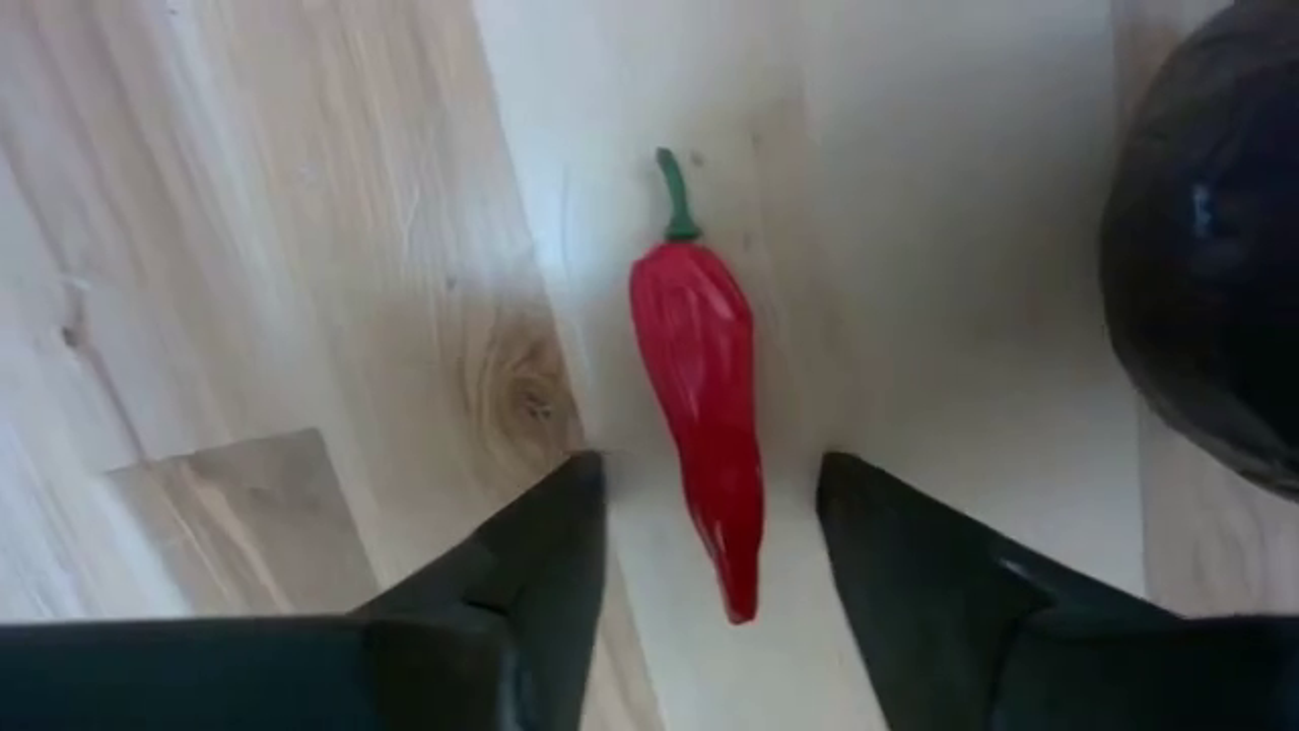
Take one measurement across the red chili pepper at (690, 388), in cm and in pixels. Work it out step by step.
True size ≈ 1.4 cm
Edge pixels: (657, 397), (753, 373)
Size in pixels = sqrt((753 - 657)^2 + (397 - 373)^2) = 99 px
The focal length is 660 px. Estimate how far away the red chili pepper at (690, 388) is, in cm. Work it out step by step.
Depth = focal length * true size / size in pixels = 660 * 1.4 / 99 = 9.3 cm
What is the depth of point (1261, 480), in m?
0.074
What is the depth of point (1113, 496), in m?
0.103
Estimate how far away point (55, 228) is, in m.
0.100
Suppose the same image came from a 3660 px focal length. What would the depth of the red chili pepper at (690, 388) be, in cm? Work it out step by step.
Depth = focal length * true size / size in pixels = 3660 * 1.4 / 99 = 51.8 cm
